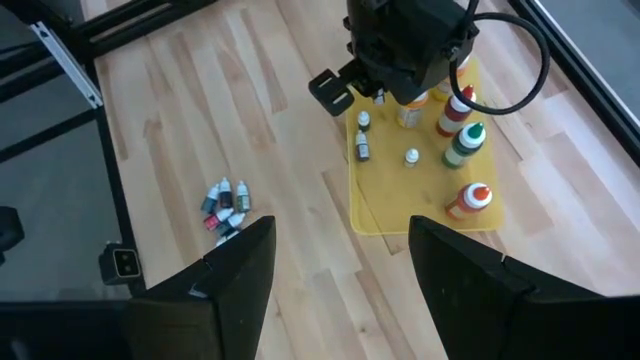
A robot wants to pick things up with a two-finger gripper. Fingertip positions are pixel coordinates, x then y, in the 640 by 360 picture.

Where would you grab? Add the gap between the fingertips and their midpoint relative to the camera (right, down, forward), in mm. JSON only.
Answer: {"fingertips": [[456, 182], [484, 218]], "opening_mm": 54, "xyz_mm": [185, 27, 393]}

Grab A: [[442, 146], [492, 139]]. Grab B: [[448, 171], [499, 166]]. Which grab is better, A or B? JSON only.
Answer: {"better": "A", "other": "misses"}

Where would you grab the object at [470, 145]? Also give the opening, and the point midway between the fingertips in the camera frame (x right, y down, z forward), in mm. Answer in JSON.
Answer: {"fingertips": [[448, 131], [485, 155]], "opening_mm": 54, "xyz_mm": [189, -44, 413]}

